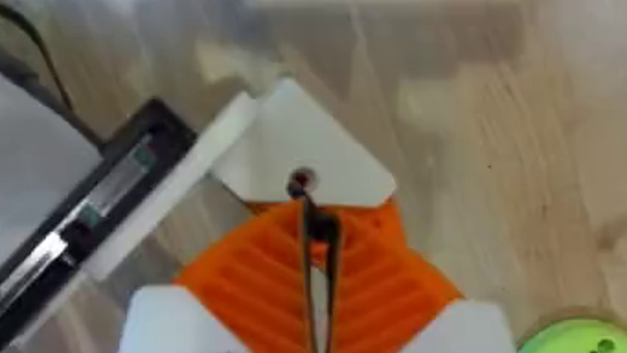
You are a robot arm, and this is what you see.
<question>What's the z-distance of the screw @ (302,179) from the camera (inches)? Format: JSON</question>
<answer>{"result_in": 8.6}</answer>
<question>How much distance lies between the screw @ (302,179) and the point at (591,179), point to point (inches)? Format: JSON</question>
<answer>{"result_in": 9.4}</answer>
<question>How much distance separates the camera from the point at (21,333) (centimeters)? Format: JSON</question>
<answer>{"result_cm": 21.1}</answer>
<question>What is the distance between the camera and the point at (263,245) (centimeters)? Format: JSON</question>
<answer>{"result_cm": 17.5}</answer>
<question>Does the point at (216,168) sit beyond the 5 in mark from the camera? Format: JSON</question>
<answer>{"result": true}</answer>
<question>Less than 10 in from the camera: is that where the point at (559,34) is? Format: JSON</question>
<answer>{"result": false}</answer>
